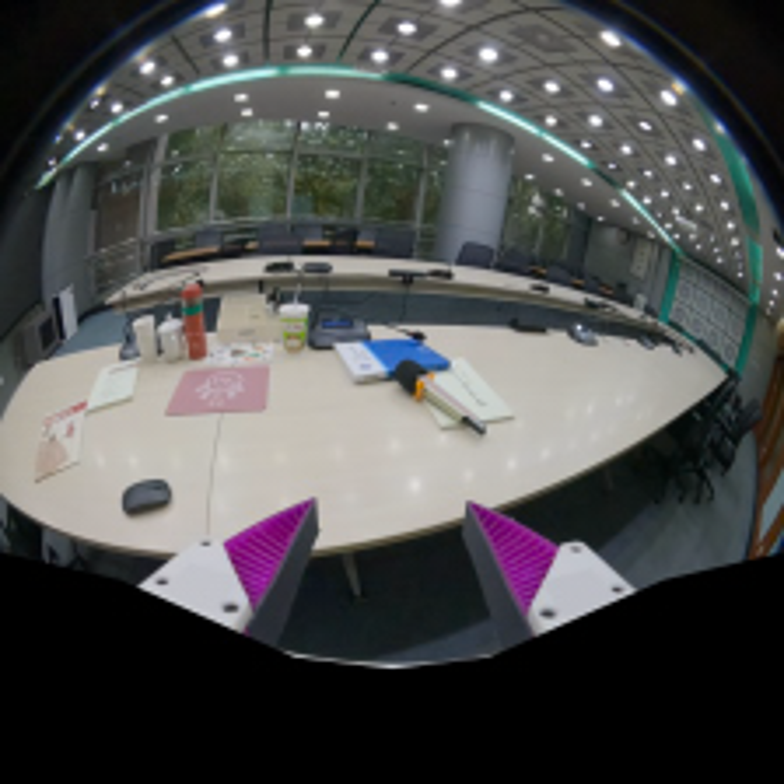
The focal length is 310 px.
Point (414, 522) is 0 in above the work surface.
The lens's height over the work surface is 16 in.
